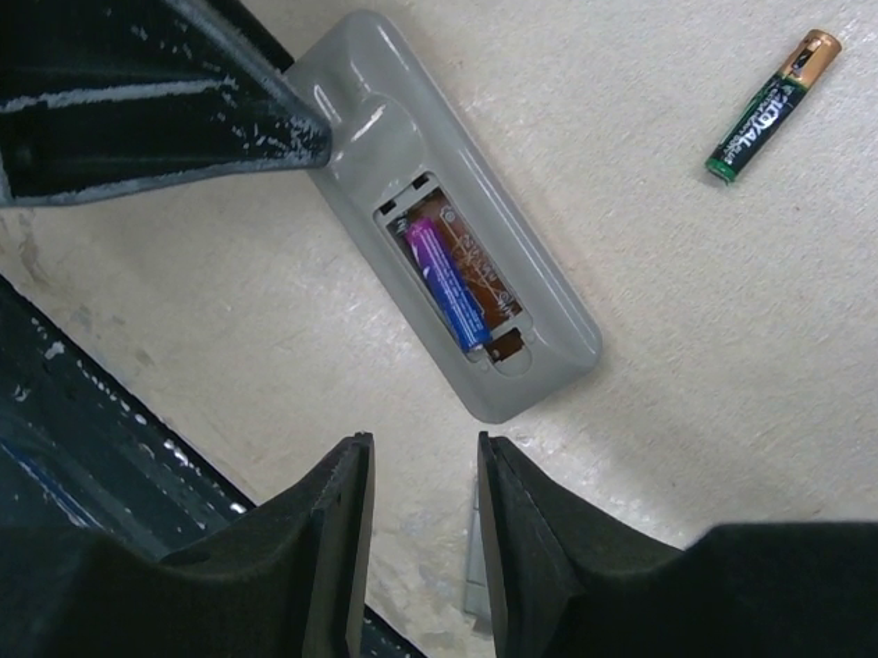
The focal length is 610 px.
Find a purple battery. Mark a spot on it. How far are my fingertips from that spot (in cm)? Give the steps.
Where the fingertips would meet: at (426, 439), depth ≈ 14.8 cm
Purple battery: at (425, 239), depth ≈ 18.4 cm
Forward = object depth - fingertip depth = 18.4 - 14.8 = 3.6 cm
Right of the fingertips ≈ -0.1 cm
Down from the fingertips ≈ -5.4 cm
Straight-line distance = √(forward² + right² + down²) = √(3.6² + (-0.1)² + (-5.4)²) = 6.5 cm
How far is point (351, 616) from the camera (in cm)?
11.3
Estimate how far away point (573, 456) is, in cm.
20.4
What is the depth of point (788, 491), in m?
0.18
